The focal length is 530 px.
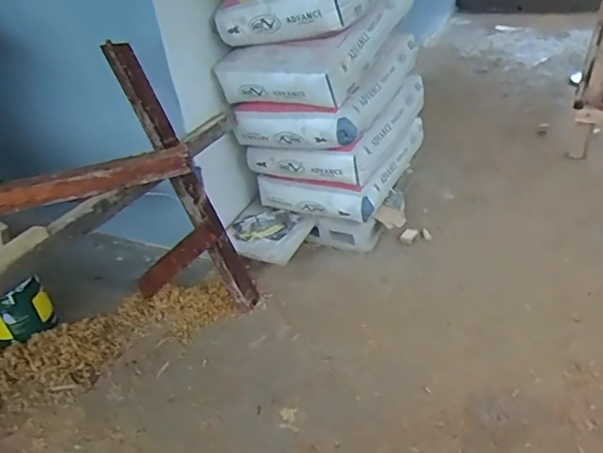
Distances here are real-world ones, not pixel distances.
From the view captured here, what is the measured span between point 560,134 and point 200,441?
5.773 ft

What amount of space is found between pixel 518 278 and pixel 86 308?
1.22 metres

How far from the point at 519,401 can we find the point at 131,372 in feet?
2.94

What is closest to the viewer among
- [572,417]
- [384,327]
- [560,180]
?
[572,417]

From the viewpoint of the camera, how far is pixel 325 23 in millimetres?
1237

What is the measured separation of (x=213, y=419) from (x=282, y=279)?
1.610ft

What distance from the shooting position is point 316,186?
1.53 meters

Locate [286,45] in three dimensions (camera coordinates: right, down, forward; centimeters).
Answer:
(-3.7, -43.7, 128.8)

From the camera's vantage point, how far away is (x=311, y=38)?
1.27 meters

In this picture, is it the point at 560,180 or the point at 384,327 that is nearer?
the point at 384,327

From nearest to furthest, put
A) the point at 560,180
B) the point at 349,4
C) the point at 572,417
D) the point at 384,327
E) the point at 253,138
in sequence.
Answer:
the point at 572,417, the point at 349,4, the point at 384,327, the point at 253,138, the point at 560,180

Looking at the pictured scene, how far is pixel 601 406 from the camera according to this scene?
3.673 ft

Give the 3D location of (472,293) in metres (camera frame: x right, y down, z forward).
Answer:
(0.458, 0.178, 1.429)

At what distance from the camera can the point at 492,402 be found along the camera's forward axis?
3.762 ft

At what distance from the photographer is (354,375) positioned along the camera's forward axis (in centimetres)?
124.6

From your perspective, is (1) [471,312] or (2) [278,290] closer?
(1) [471,312]

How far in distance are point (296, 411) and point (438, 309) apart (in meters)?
0.46

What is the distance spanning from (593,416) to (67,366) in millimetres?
1191

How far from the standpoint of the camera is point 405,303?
1406mm

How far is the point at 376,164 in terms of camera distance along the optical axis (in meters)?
1.53

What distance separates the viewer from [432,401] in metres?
1.17

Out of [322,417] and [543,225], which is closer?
[322,417]

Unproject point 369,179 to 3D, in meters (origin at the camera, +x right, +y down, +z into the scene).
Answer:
(0.193, -0.134, 1.507)
